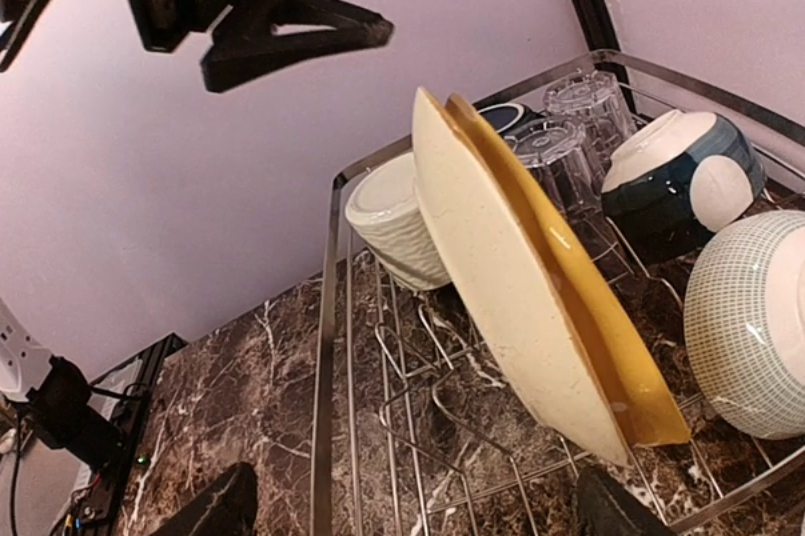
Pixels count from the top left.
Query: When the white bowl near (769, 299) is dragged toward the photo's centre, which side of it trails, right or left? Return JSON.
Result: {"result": "right"}
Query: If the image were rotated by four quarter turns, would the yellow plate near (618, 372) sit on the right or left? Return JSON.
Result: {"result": "right"}
